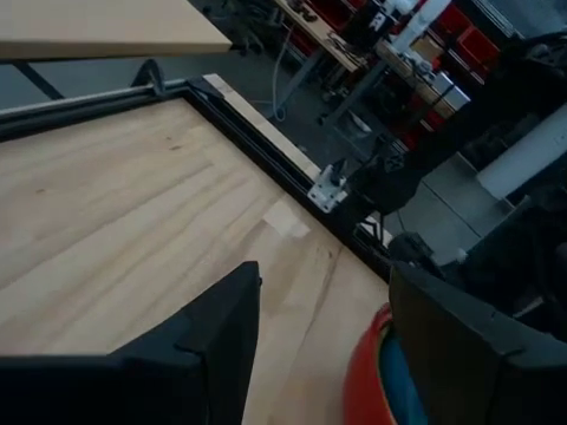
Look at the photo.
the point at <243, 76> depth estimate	11.0 ft
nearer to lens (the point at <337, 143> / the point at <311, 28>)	the point at <311, 28>
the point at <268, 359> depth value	1.4 ft
